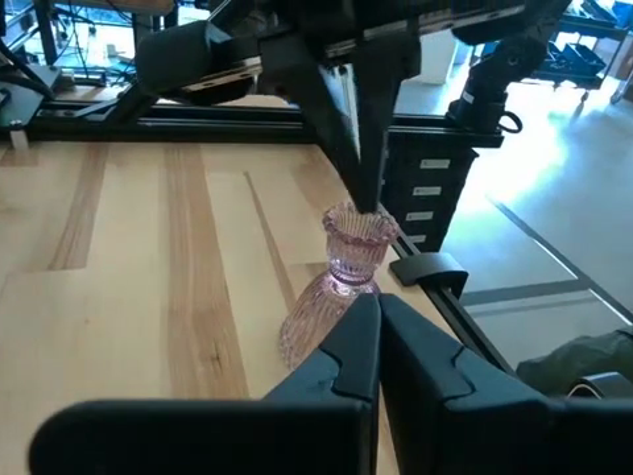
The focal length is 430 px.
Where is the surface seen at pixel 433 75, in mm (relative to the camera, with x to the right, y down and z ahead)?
(1040, -1436, 3747)

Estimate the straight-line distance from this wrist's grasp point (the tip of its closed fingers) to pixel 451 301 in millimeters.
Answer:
230

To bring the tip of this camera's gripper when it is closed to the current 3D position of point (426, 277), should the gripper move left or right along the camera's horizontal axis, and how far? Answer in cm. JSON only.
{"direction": "right", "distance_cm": 7.0}

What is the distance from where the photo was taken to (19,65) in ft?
1.540

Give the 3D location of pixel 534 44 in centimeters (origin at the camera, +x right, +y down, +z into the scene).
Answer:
(27.3, -24.2, 51.7)

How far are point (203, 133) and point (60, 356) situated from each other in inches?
12.63

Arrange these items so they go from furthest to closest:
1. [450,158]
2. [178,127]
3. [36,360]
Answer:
[450,158]
[178,127]
[36,360]

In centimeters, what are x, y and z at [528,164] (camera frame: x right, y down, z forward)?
(157.2, -54.3, 308.0)

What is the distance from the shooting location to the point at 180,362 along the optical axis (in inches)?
9.76

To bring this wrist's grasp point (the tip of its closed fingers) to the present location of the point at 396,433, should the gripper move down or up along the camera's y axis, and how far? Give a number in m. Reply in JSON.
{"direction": "down", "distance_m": 0.019}

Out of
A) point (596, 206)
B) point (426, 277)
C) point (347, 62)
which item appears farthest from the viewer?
point (596, 206)

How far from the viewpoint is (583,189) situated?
279.2cm

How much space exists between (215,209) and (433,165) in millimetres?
343

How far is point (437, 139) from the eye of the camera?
0.585 m

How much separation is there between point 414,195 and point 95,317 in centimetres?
46.7

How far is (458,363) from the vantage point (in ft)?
0.221

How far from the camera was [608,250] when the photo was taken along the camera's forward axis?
214.7 cm

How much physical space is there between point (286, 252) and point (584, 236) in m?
2.409

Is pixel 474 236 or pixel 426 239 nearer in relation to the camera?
pixel 426 239

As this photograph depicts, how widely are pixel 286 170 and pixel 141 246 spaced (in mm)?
191

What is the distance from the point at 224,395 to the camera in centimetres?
23.3

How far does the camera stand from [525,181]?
278.2 centimetres

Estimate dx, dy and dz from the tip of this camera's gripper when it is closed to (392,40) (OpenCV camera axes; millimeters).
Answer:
(14, -98, 59)

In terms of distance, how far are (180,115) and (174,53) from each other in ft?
1.155

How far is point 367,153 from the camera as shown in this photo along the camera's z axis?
18.9cm

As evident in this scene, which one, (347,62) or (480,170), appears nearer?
(347,62)

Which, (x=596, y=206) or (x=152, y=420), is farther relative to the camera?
(x=596, y=206)
